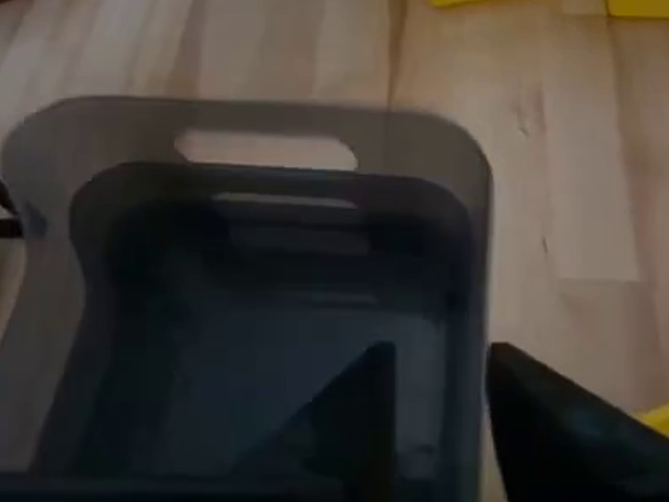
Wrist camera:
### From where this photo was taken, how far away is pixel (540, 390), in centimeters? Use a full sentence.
From the lens, pixel (540, 390) is about 7.9 centimeters away.

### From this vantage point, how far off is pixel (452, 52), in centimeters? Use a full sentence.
Pixel (452, 52) appears at a camera distance of 34.6 centimeters.

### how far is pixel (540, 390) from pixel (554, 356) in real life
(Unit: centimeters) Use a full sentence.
The real-world distance between pixel (554, 356) and pixel (540, 390) is approximately 18.9 centimeters.

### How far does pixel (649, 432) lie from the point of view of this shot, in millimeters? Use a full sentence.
The camera sees pixel (649, 432) at a depth of 65 millimeters.

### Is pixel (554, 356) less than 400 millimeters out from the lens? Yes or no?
Yes

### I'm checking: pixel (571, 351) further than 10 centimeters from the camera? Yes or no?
Yes

